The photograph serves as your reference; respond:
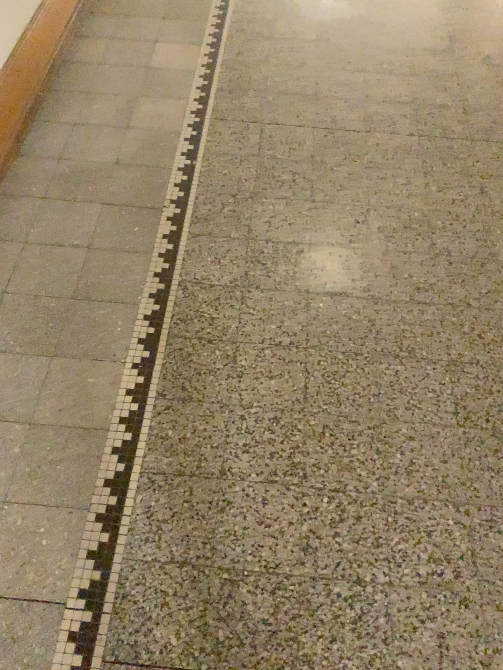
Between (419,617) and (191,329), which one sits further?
(191,329)

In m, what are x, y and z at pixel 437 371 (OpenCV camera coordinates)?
(0.52, 0.12, 1.55)

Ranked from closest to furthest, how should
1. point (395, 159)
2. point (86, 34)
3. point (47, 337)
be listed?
point (47, 337)
point (395, 159)
point (86, 34)

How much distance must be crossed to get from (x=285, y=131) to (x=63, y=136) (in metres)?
0.84

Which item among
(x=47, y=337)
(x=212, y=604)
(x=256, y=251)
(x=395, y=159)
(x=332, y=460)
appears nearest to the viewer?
(x=212, y=604)

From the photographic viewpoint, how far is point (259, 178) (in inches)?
78.0

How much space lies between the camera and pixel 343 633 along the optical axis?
3.89 feet

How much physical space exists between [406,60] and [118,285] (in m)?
1.69

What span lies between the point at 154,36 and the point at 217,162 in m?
0.88

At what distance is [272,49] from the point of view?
245cm

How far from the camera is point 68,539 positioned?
4.17ft

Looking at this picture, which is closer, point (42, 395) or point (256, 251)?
point (42, 395)

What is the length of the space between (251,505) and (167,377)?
1.37 ft

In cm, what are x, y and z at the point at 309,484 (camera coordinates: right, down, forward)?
(14, 38, 136)

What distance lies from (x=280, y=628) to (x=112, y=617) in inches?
14.2

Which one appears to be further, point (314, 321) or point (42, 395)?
point (314, 321)

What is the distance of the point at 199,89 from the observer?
227 centimetres

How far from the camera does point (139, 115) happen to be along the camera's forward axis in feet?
7.09

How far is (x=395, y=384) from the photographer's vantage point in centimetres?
152

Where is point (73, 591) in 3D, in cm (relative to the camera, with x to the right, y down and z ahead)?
(-39, 58, 121)

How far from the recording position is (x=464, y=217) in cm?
190

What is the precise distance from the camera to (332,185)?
77.7 inches

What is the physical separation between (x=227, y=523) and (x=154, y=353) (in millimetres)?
514
